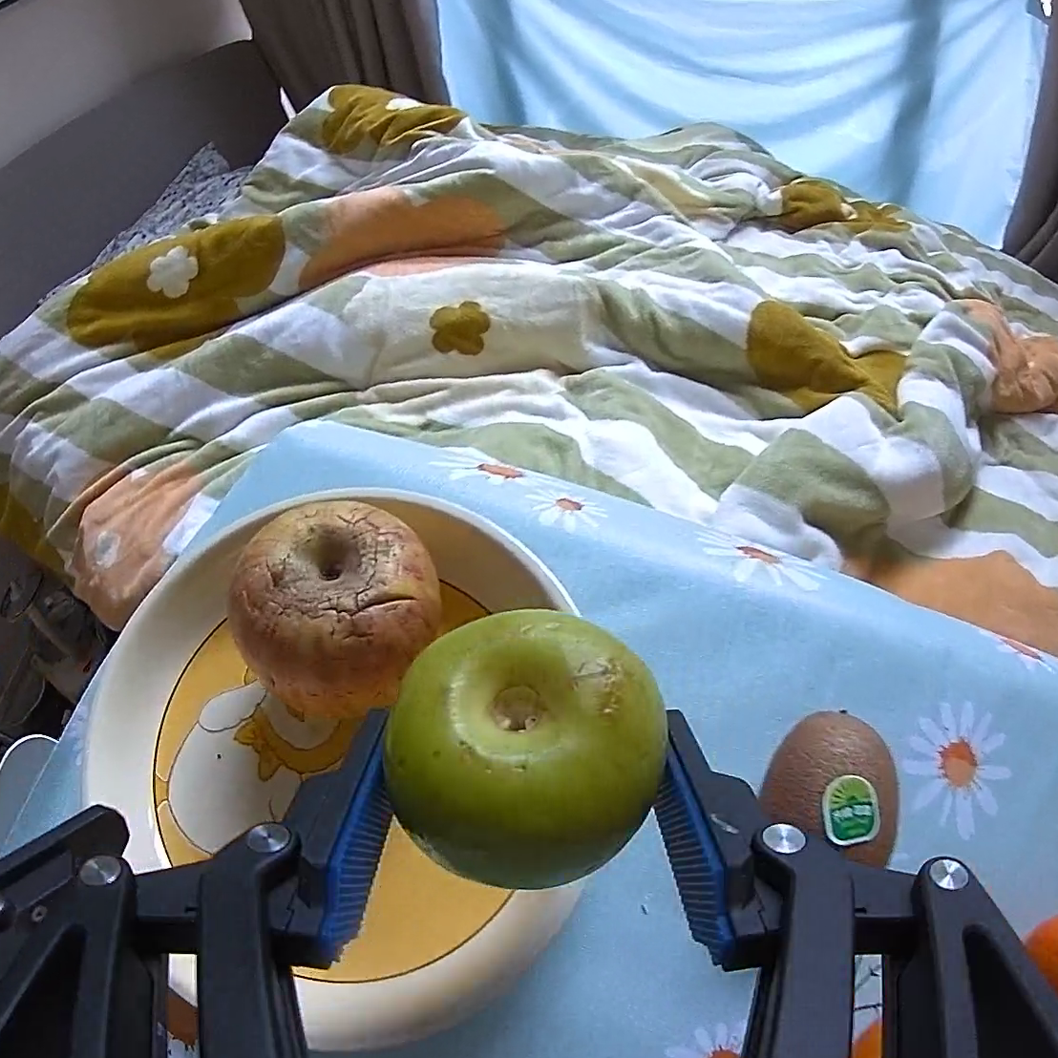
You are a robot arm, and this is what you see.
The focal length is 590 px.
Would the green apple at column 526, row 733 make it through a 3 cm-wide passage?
no
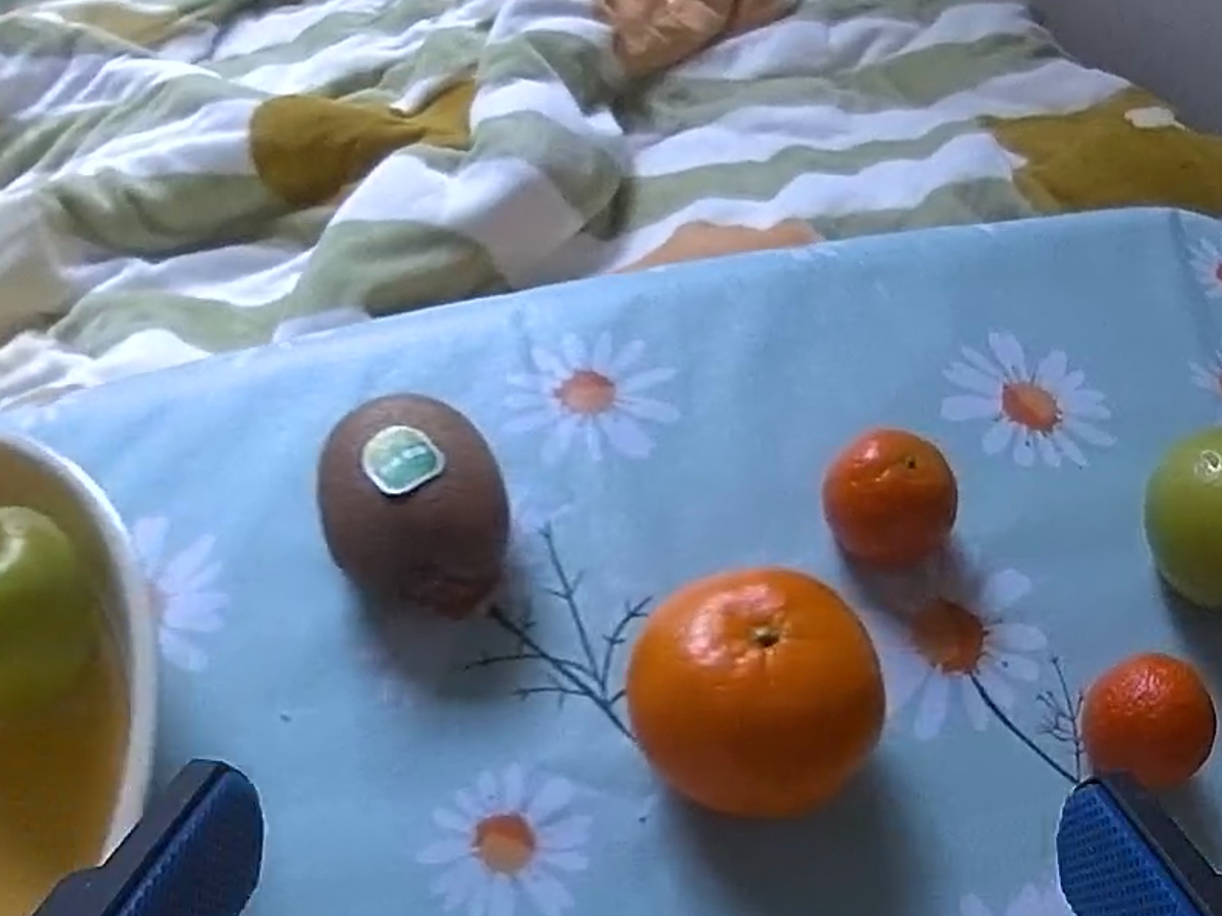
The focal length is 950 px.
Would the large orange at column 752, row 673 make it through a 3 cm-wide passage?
no
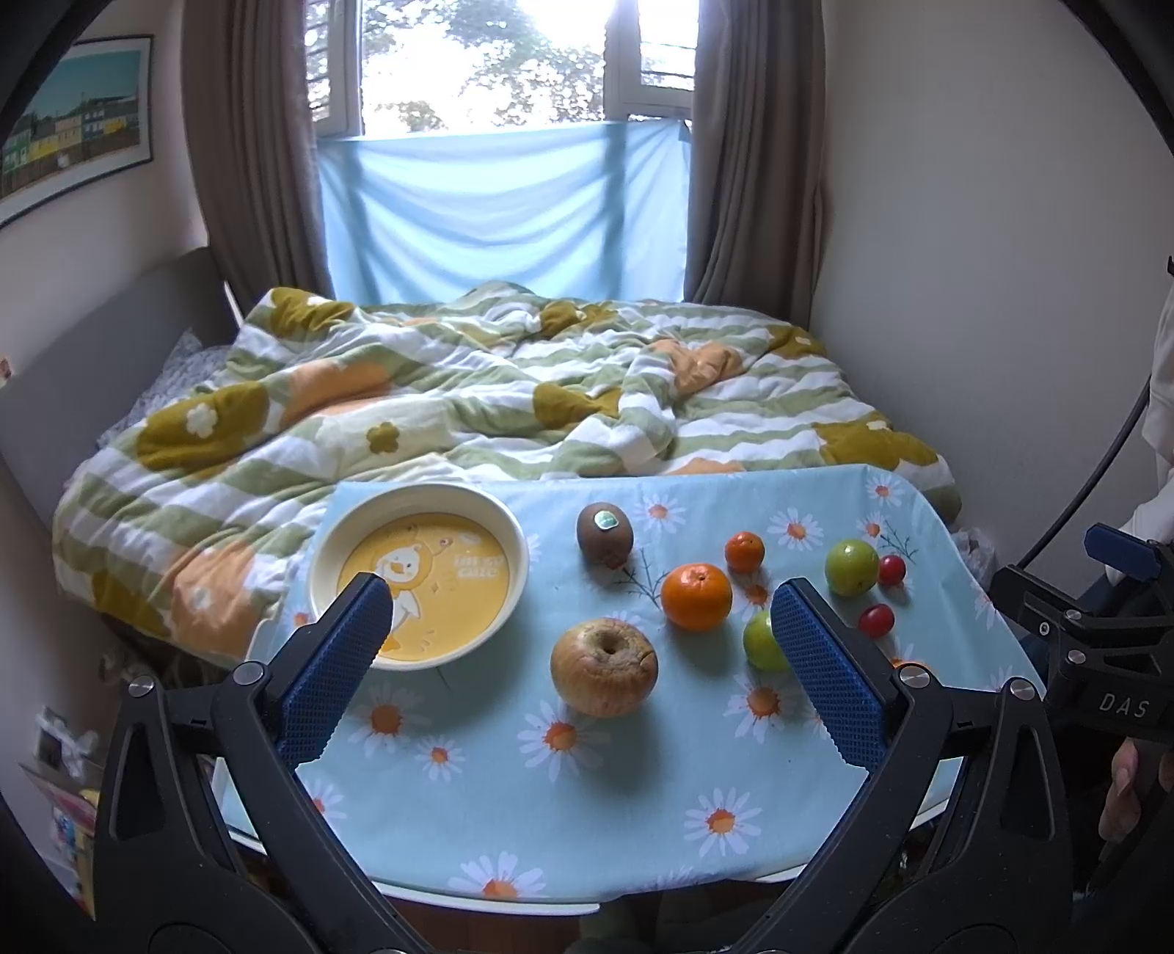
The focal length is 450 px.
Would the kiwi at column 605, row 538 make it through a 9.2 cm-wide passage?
yes
